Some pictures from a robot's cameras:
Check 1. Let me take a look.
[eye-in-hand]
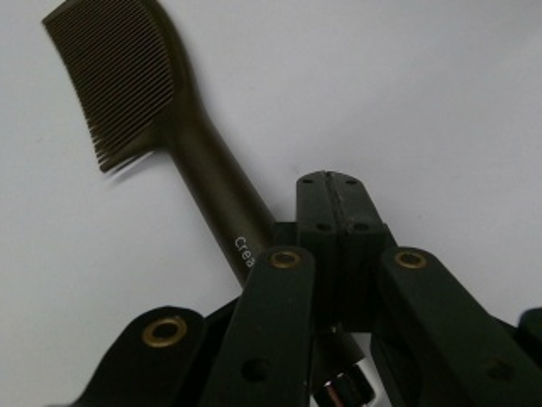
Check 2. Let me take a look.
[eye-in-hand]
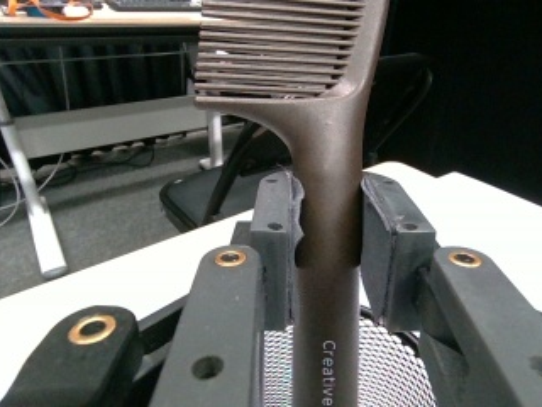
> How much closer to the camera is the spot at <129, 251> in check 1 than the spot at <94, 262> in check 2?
1164 millimetres
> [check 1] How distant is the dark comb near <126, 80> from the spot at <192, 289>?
93 millimetres
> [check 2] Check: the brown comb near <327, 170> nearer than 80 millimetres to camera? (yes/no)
No
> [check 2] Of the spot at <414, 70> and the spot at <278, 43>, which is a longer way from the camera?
The spot at <414, 70>
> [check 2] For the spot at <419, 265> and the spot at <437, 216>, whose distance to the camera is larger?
The spot at <437, 216>
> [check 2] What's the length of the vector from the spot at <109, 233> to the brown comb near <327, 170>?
1487 millimetres
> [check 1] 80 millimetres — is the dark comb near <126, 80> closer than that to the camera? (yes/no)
No
